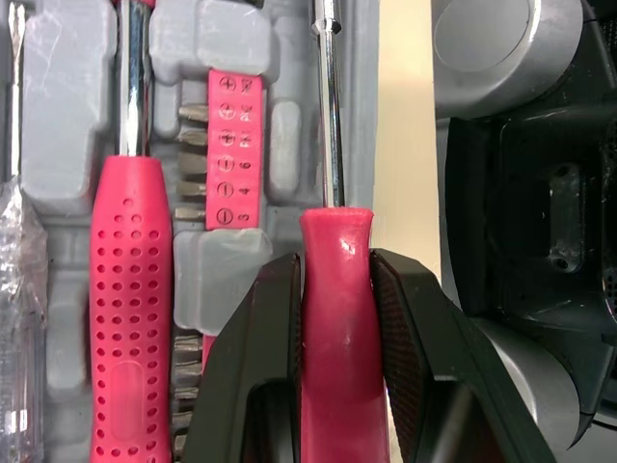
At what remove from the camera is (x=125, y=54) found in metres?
0.106

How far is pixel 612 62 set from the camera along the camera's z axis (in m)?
0.228

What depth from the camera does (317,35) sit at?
110 mm

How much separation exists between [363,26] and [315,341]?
99mm

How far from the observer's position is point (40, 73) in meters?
0.100

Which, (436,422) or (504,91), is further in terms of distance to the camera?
(504,91)

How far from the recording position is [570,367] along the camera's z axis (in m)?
0.244

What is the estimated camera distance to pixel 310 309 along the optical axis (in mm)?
87

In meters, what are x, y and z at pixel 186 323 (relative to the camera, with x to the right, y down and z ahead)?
(-0.036, 0.026, 0.112)

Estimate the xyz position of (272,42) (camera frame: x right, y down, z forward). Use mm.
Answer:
(-11, -60, 116)

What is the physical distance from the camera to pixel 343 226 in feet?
0.288

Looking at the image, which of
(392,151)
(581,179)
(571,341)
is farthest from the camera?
(571,341)

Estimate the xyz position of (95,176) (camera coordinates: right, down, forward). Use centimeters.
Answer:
(-6.1, -1.7, 10.6)

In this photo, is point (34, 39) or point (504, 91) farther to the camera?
point (504, 91)

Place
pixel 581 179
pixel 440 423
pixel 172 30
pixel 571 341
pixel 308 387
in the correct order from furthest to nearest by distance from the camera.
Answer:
pixel 571 341 → pixel 581 179 → pixel 172 30 → pixel 308 387 → pixel 440 423

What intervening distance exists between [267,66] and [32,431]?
4.98 inches

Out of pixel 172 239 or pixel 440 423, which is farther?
pixel 172 239

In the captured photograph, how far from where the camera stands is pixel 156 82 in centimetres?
11.1

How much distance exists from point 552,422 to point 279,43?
266 millimetres

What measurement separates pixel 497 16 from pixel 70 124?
0.797 ft

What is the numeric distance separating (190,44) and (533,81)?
0.737 ft

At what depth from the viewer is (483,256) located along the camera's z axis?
0.885 ft

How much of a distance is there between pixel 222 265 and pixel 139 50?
0.066 metres
